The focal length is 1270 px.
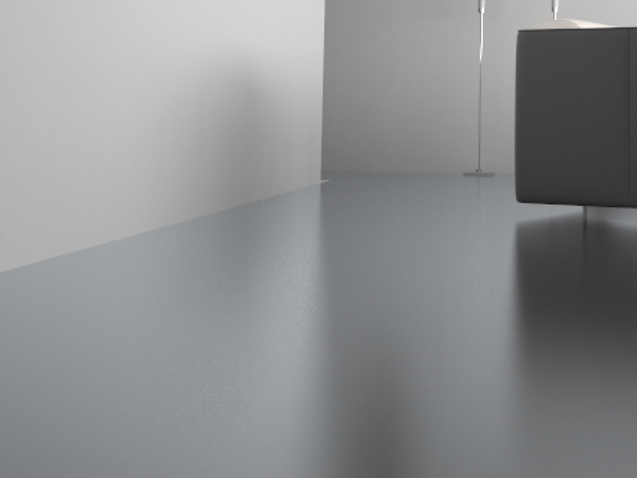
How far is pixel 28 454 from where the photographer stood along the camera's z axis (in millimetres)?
1399

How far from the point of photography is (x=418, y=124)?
790 cm

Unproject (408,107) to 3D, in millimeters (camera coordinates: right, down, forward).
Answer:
(551, -807, 7897)

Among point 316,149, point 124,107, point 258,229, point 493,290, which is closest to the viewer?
point 493,290

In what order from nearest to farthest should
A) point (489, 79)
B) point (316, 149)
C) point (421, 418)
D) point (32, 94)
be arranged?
1. point (421, 418)
2. point (32, 94)
3. point (316, 149)
4. point (489, 79)

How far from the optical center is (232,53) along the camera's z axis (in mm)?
4745

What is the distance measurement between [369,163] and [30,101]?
200 inches

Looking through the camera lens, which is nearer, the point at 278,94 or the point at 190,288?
the point at 190,288

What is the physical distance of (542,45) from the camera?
4.36 meters

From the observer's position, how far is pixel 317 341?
203 centimetres

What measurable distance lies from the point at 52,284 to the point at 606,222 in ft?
7.01

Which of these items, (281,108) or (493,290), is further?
(281,108)

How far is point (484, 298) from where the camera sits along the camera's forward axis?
2.48m

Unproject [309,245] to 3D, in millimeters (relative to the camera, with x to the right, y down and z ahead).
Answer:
(-23, 14, 3482)

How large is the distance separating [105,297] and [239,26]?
2474 mm

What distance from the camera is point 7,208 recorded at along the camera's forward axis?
293 centimetres

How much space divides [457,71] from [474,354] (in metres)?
6.07

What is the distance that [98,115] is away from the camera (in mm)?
3429

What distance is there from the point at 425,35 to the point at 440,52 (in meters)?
0.14

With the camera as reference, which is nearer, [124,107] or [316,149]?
[124,107]

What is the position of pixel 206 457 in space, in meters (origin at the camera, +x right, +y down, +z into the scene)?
(-0.11, 0.22, 1.37)

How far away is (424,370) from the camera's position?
1796 mm

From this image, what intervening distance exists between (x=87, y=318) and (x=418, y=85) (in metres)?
5.79
